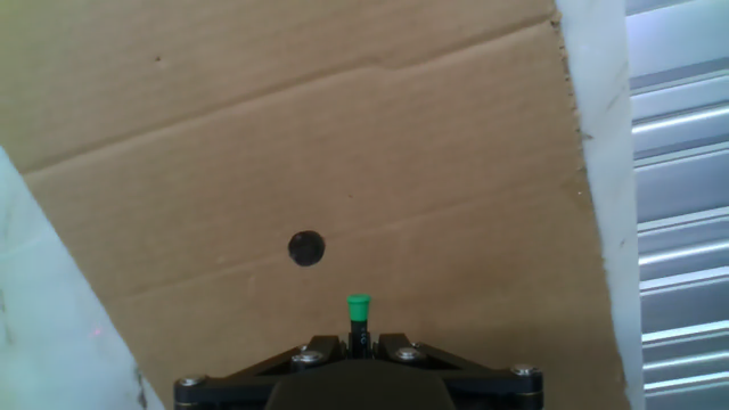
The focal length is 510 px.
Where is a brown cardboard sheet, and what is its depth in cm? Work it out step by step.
Position in the image: (229, 124)
Opposite edges: (41, 204), (590, 204)
Span in the image = 590 - 41 = 549 px
Actual span ~ 30.1 cm
Depth = focal length * actual span / span in the image = 510 * 30.1 / 549 = 28.0 cm
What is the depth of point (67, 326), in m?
0.325
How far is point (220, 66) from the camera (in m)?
0.253
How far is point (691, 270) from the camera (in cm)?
29.9
